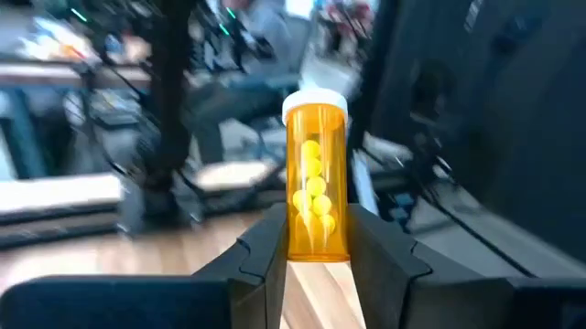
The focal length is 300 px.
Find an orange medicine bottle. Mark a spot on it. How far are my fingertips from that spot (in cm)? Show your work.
Where the fingertips would meet: pixel (322, 218), depth: about 11.0 cm
Orange medicine bottle: pixel (314, 106), depth: about 10.5 cm
Forward = object depth - fingertip depth = 10.5 - 11.0 = -0.5 cm
Right of the fingertips: about -0.3 cm
Down from the fingertips: about -4.0 cm
Total distance = sqrt(forward^2 + right^2 + down^2) = sqrt((-0.5)^2 + (-0.3)^2 + (-4.0)^2) = 4.0 cm
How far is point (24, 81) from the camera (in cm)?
114.2
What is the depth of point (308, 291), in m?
0.422
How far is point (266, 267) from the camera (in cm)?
6.2
